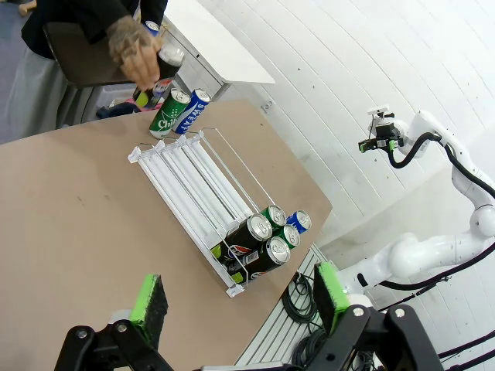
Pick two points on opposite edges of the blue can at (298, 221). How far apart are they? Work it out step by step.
Actual size ~ 4.7 cm
Edges: (293, 213), (305, 230)
Apparent size = sqrt((305 - 293)**2 + (230 - 213)**2) = 21 px
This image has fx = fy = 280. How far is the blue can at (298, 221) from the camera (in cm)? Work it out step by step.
Depth = focal length * actual size / apparent size = 280 * 4.7 / 21 = 62.7 cm
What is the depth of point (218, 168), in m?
0.771
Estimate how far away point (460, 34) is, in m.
1.254
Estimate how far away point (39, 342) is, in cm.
28.2
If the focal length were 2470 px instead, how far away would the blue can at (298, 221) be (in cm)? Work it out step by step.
Depth = focal length * actual size / apparent size = 2470 * 4.7 / 21 = 552.8 cm
